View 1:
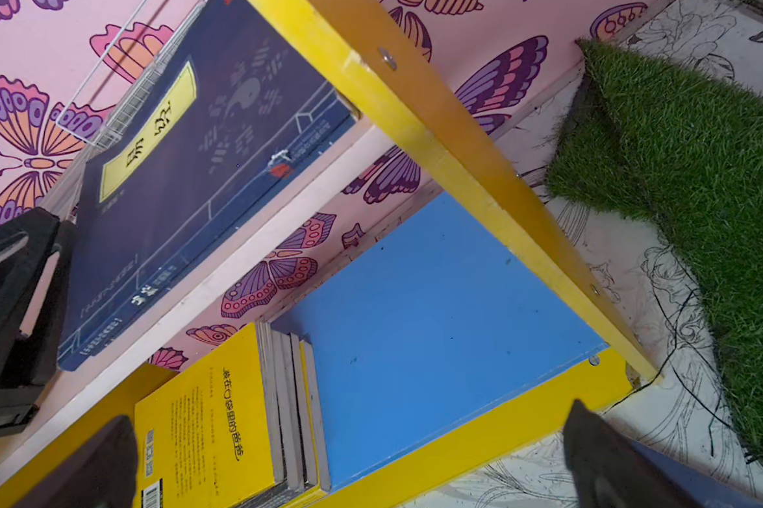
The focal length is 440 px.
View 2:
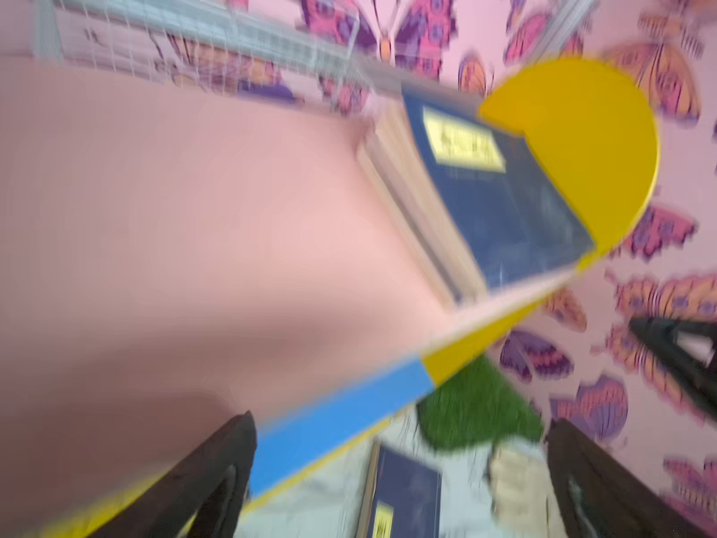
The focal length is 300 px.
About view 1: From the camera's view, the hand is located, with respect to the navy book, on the right.
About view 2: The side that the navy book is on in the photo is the right.
